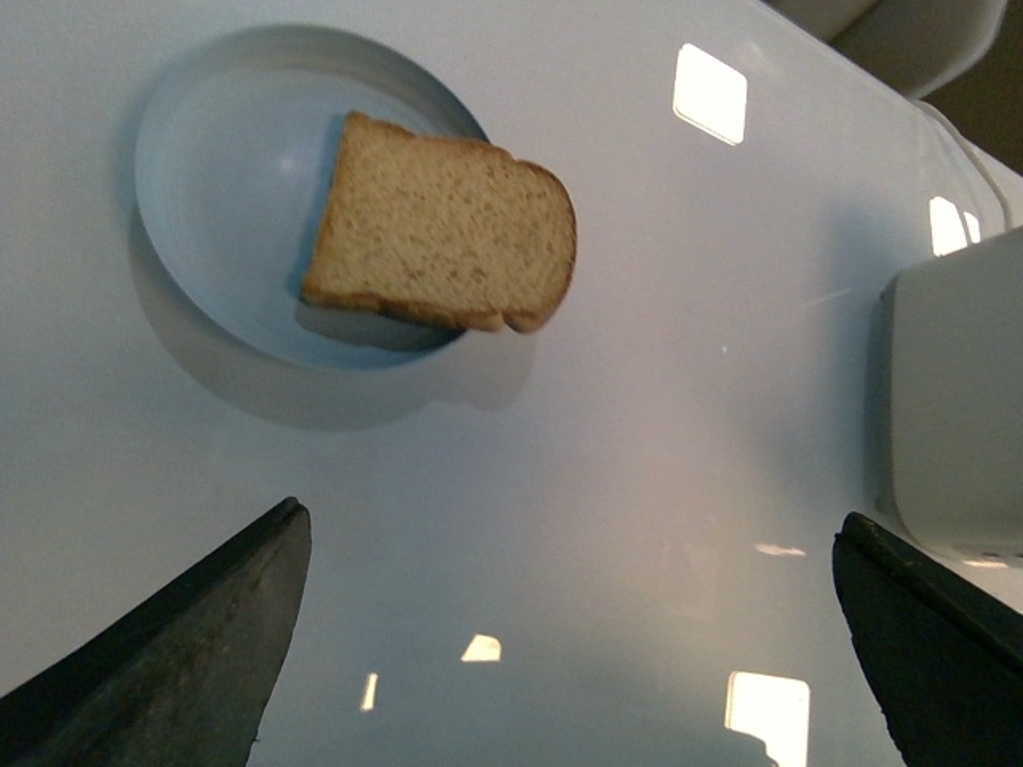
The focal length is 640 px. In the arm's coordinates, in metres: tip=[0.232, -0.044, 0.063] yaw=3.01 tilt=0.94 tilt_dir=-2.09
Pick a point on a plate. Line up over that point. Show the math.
Plate: at (226, 198)
Going straight down, the gripper lands at: (292, 573)
Gap right in the image ≈ -0.058 m
Gap up in the image ≈ 0.186 m
Image right, in the arm's axes = (cos(yaw), sin(yaw)) = (cos(3.01), sin(3.01)) = (-0.991, 0.131)
Image up, in the arm's axes = (-sin(yaw), cos(yaw)) = (-0.131, -0.991)
Move = gap right × image right + gap up × image up = -0.058 × (-0.991, 0.131) + 0.186 × (-0.131, -0.991) = (0.033, -0.192) m
Target = tip + move = (0.232, -0.044) + (0.033, -0.192) = (0.265, -0.236) m
Distance to move = √(0.033² + (-0.192)²) = 0.195 m
Lined up before moving (within 0.02 m)? 0.195 ≥ 0.02, so no
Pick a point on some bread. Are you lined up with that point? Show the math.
Bread: at (443, 229)
Going straight down, the gripper lands at: (292, 573)
Gap right in the image ≈ 0.050 m
Gap up in the image ≈ 0.180 m
Image right, in the arm's axes = (cos(yaw), sin(yaw)) = (cos(3.01), sin(3.01)) = (-0.991, 0.131)
Image up, in the arm's axes = (-sin(yaw), cos(yaw)) = (-0.131, -0.991)
Move = gap right × image right + gap up × image up = 0.050 × (-0.991, 0.131) + 0.180 × (-0.131, -0.991) = (-0.073, -0.172) m
Target = tip + move = (0.232, -0.044) + (-0.073, -0.172) = (0.159, -0.216) m
Distance to move = √((-0.073)² + (-0.172)²) = 0.187 m
Lined up (within 0.02 m)? 0.187 ≥ 0.02, so no
